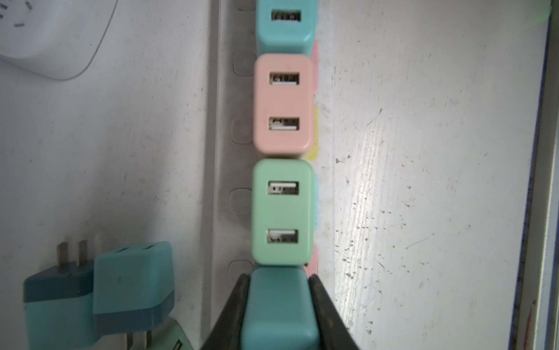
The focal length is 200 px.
The point at (135,139) sits 15.4 centimeters from the camera.
The depth of the point at (146,82) is 15.6 centimeters.
In this image, the depth of the point at (488,194) is roughly 16.1 centimeters.
The segment joining the point at (135,139) and the point at (196,339) has a length of 15.1 centimeters.
The point at (128,185) is at a depth of 15.2 centimeters.
Looking through the camera, the point at (458,168) is about 16.1 centimeters away.
The distance between the camera and the point at (196,339) comes out to 14.9 centimeters.
